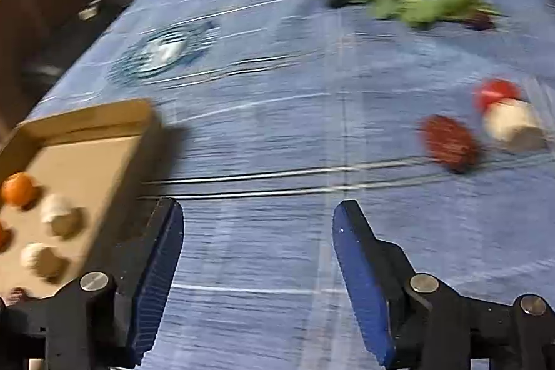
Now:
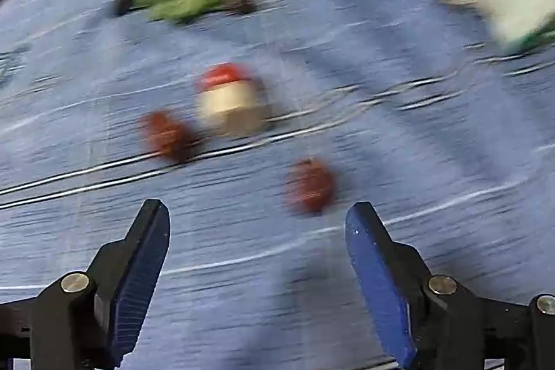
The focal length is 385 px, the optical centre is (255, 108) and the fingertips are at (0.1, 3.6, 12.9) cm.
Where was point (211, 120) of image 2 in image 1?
[500, 134]
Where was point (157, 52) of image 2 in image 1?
[403, 53]
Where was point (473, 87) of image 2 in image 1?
out of view
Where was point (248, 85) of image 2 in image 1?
[527, 105]
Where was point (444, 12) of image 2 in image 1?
out of view
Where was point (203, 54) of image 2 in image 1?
[460, 64]
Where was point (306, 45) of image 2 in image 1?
out of view
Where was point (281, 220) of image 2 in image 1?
out of view
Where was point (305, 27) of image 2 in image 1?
[548, 54]
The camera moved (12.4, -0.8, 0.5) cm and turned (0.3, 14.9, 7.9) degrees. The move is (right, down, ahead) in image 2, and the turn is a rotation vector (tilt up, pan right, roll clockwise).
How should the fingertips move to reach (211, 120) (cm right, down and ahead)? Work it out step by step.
Match in image 1: (500, 134)
Lens distortion: too large to triangulate
Depth by eye: about 22.9 cm
Right of the camera = (x - centre x) * depth / focal length = (211 - 255) * 22.9 / 385 = -2.6 cm
Down from the camera = (y - centre y) * depth / focal length = (120 - 108) * 22.9 / 385 = 0.7 cm
Offset = (right, down, depth) - fingertips = (-2.6, 0.7, 22.9) - (0.1, 3.6, 12.9) = (-2.7, -2.9, 10.0) cm
Between the fingers? no
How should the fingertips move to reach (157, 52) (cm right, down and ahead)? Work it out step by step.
Match in image 1: (403, 53)
Lens distortion: too large to triangulate
Depth by eye: about 33.4 cm
Right of the camera: about -8.7 cm
Down from the camera: about -5.0 cm
Offset = (right, down, depth) - fingertips = (-8.7, -5.0, 33.4) - (0.1, 3.6, 12.9) = (-8.8, -8.6, 20.5) cm
Between the fingers? no
